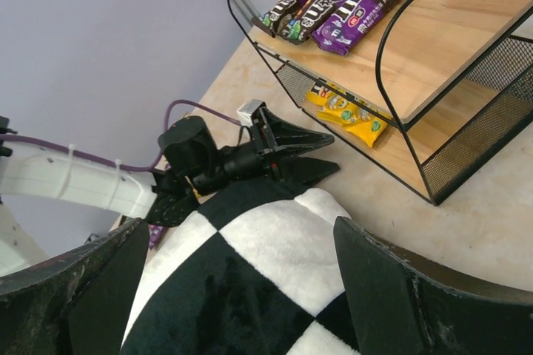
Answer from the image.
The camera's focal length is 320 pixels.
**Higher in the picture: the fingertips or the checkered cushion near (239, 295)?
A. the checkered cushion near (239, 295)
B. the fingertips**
B. the fingertips

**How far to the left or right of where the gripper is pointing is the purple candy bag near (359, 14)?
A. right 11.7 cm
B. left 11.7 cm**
A. right 11.7 cm

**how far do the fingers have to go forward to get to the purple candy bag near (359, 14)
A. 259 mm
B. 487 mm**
A. 259 mm

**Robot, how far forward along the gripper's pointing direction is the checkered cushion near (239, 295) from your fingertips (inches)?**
0.7 in.

